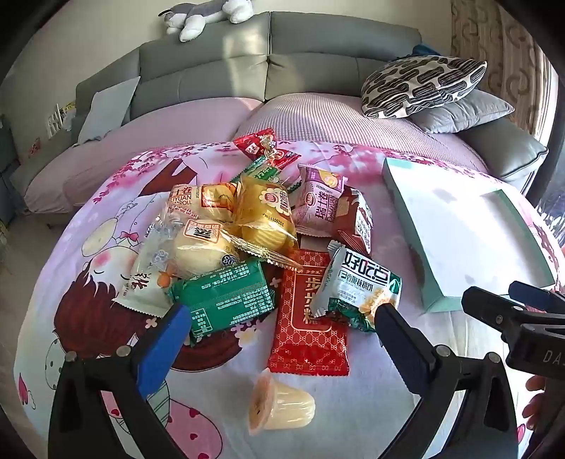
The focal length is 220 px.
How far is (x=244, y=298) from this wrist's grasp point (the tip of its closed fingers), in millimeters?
36

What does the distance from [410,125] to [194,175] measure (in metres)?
0.551

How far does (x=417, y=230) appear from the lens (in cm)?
18.1

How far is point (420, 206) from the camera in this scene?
0.250m

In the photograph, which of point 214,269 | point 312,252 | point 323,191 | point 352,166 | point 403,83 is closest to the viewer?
point 214,269

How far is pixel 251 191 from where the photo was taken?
0.198 meters

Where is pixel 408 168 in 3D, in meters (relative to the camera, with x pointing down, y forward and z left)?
(-0.117, 0.282, -0.197)

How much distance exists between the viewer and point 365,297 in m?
0.144

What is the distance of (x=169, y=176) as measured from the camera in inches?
11.78

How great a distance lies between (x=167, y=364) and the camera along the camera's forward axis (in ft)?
0.239

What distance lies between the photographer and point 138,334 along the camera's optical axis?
153 mm

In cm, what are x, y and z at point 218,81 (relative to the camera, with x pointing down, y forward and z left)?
(-72.0, 73.6, 28.2)

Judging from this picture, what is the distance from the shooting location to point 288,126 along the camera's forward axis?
445 mm

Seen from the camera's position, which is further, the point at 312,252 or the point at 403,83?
the point at 403,83

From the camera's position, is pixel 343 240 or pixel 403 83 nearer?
pixel 343 240

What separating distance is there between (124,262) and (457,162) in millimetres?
674

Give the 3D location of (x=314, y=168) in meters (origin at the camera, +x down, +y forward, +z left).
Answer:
(-0.088, 0.244, -0.039)

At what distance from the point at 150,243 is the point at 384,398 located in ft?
0.737

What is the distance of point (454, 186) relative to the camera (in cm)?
28.0

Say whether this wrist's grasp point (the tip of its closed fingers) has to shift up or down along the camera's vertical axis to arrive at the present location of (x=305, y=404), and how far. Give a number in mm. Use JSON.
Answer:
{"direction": "down", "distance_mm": 65}

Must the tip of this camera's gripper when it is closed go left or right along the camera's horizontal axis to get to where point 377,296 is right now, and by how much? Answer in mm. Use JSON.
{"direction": "right", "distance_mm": 70}

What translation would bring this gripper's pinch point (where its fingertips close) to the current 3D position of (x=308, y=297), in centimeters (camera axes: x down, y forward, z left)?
(0.9, 4.0, -2.2)

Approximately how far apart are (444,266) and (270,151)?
0.269 m

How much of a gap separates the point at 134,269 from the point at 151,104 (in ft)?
3.564

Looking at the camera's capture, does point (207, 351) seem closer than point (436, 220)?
Yes

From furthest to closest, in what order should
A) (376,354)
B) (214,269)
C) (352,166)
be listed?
(352,166) → (214,269) → (376,354)

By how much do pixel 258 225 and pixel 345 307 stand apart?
9.1 cm
